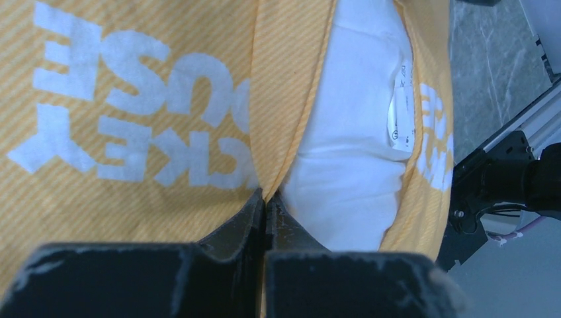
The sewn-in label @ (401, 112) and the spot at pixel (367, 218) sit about 6.6 cm from each other.
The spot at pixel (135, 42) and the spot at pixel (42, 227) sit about 7.5 cm from each other.
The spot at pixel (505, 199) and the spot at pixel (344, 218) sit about 36.0 cm from each other.
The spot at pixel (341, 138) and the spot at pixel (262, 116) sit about 4.4 cm from each other.
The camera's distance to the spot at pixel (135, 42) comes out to 10.3 cm.
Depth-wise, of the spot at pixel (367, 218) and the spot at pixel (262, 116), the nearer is the spot at pixel (262, 116).
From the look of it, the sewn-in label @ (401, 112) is 16.6 cm from the camera.
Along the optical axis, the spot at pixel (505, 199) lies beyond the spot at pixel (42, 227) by 29.2 cm.
